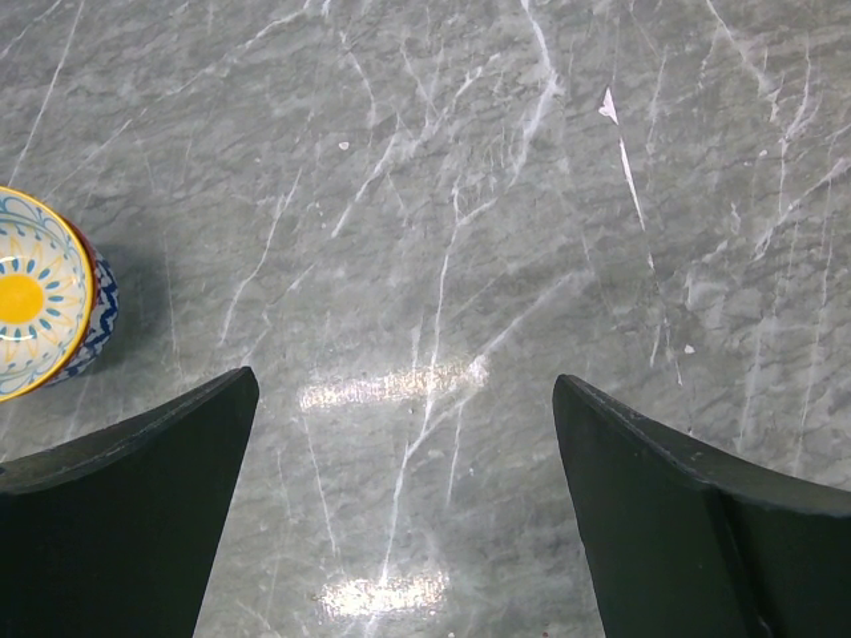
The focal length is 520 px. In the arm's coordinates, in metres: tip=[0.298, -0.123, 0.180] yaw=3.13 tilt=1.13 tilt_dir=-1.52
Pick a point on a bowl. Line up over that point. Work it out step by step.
Bowl: pixel (57, 282)
Where the gripper would land: (452, 419)
Error right in the picture: about -0.246 m
Error up in the picture: about 0.081 m
Picture right, in the arm's axes = (cos(yaw), sin(yaw)) = (cos(3.13), sin(3.13)) = (-1.000, 0.012)
Picture up, in the arm's axes = (-sin(yaw), cos(yaw)) = (-0.012, -1.000)
Move = error right * picture right + error up * picture up = -0.246 * (-1.000, 0.012) + 0.081 * (-0.012, -1.000) = (0.245, -0.084) m
Target = tip + move = (0.298, -0.123) + (0.245, -0.084) = (0.543, -0.207) m
Length of the move = sqrt(0.245^2 + (-0.084)^2) = 0.259 m
Lined up already (within 0.02 m)? 0.259 >= 0.02, so no
